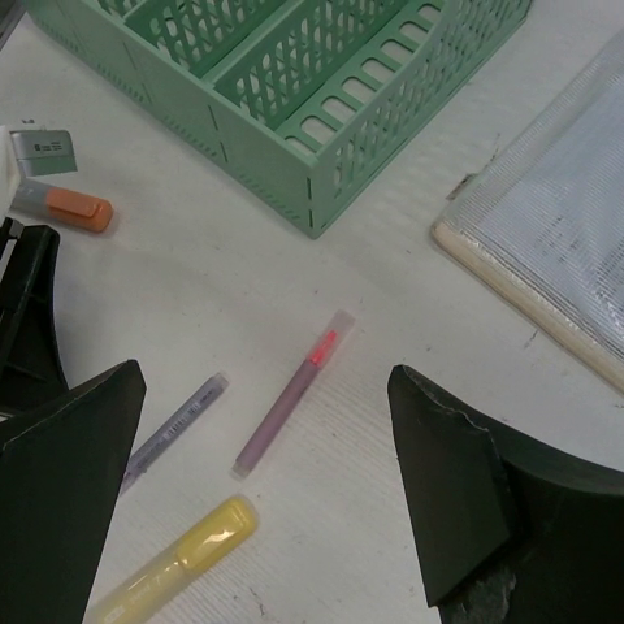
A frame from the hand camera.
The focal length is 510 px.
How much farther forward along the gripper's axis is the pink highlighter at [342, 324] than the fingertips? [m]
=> 0.128 metres
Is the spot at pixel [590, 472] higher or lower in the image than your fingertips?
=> lower
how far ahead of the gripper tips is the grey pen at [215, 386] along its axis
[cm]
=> 9.1 centimetres
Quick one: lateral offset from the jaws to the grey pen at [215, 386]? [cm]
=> left by 4.0 centimetres
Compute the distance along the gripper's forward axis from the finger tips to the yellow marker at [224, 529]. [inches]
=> 0.3 inches
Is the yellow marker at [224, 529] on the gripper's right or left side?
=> left
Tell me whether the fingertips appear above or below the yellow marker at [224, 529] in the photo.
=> above
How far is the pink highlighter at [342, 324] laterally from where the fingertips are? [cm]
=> right by 4.2 centimetres
